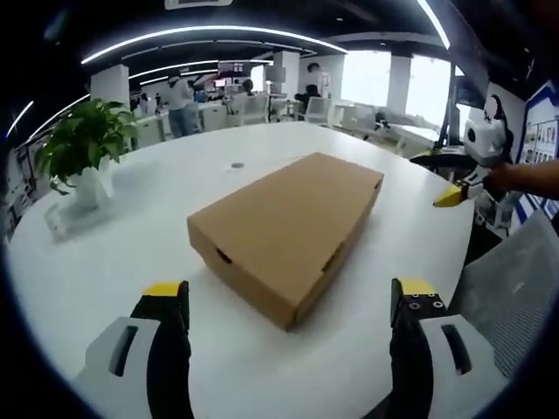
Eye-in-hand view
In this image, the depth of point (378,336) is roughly 15.9 cm.
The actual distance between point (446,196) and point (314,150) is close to 54.2 cm.
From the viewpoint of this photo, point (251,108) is 270.4 cm away.
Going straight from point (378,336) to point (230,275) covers 19.2 cm.
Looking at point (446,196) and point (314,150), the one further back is point (314,150).
